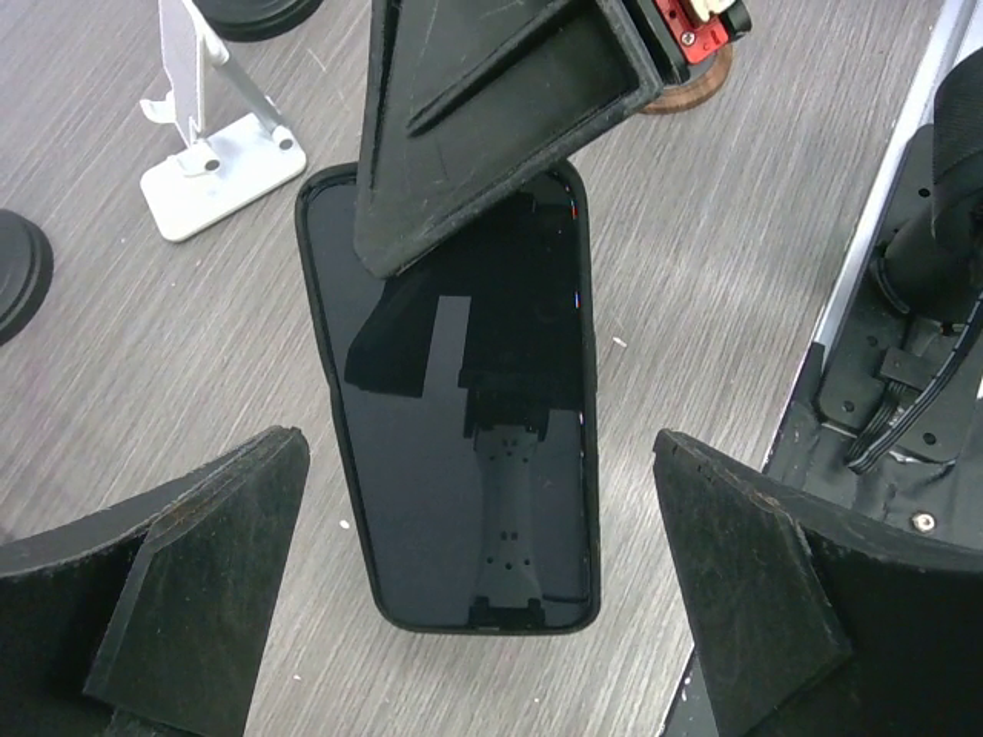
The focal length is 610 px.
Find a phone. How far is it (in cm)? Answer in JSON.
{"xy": [458, 360], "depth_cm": 16.4}
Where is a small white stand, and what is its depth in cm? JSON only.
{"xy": [200, 195], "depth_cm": 40.7}
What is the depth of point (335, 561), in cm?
32.6
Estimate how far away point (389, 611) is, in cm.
19.2
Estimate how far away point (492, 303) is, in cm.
15.7
